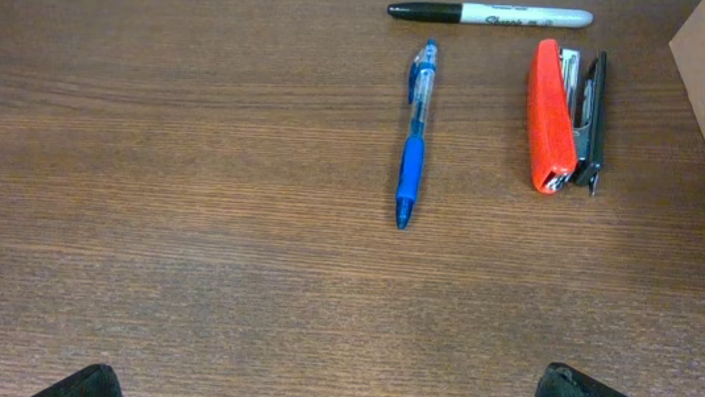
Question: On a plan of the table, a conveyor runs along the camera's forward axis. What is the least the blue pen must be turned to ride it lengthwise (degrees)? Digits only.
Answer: 12

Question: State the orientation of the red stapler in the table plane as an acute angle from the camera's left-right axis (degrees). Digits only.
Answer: 76

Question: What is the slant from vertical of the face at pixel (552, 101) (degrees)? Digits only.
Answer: 80

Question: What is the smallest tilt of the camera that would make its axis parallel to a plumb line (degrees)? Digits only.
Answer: 32

